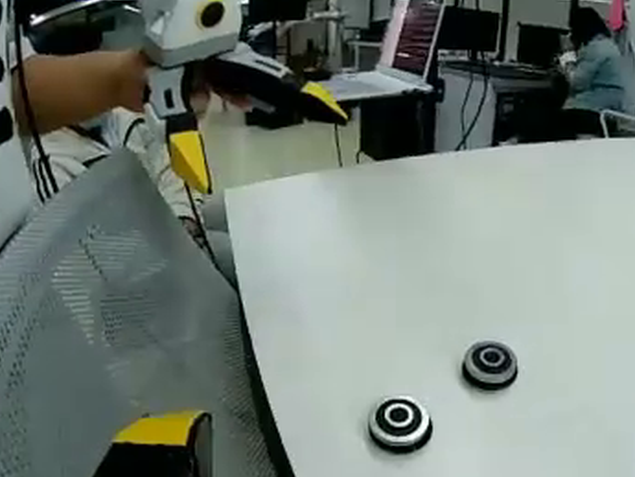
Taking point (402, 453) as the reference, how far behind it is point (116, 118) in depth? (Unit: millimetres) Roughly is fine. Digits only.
564

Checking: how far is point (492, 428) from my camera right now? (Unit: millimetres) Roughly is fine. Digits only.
234

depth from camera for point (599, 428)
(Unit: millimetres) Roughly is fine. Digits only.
206

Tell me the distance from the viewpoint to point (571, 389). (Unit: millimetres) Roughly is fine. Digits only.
243

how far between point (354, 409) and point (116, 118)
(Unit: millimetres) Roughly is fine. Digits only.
828

